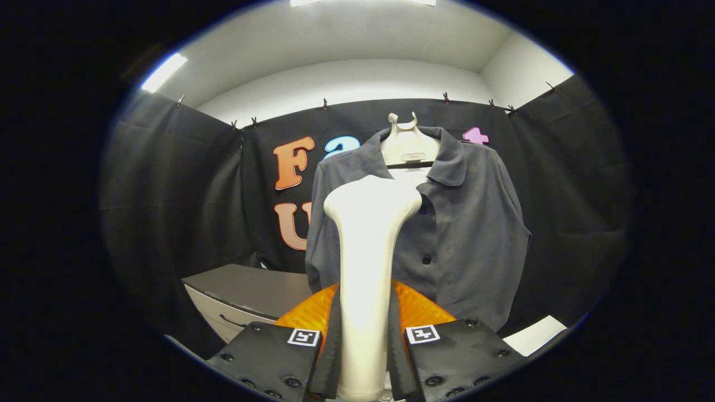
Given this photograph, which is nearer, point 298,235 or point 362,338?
point 362,338

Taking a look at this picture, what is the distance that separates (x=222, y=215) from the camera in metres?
0.915

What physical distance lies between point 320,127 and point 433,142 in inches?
37.54

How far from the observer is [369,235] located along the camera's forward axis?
122 millimetres

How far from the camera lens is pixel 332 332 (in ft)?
0.229

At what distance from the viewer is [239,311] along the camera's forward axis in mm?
317

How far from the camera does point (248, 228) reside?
111.2cm

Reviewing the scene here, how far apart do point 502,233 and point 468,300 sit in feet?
0.521

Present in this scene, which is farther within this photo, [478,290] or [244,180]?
[244,180]

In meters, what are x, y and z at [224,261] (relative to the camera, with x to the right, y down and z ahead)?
(-0.863, 0.382, 0.856)

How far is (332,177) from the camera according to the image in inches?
13.81

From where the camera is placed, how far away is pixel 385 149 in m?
0.358

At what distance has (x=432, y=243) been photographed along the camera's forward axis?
28.7 cm

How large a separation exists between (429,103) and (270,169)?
117.6 cm

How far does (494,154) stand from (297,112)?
1.288 meters

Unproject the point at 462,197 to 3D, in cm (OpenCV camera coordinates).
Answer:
(18.3, -2.2, 29.8)

